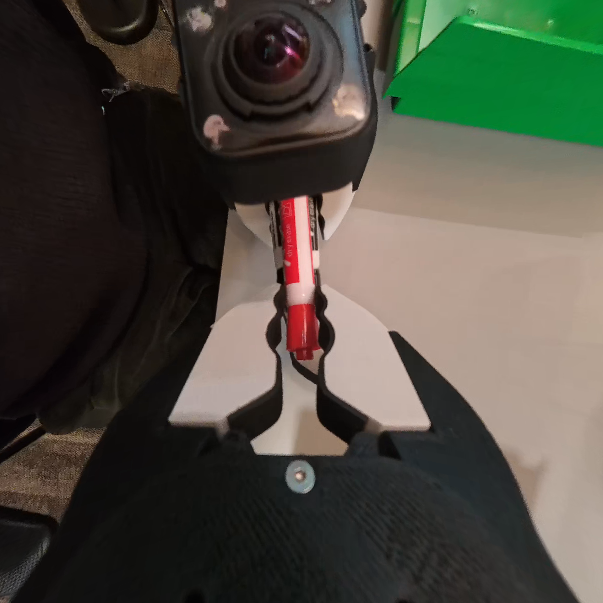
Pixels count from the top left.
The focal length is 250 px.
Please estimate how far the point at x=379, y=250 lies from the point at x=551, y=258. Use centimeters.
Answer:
about 18 cm
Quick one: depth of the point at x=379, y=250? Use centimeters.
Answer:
about 25 cm
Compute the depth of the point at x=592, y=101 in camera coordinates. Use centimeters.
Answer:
about 18 cm
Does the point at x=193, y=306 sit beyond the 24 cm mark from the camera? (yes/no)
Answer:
yes
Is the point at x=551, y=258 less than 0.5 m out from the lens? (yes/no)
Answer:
yes
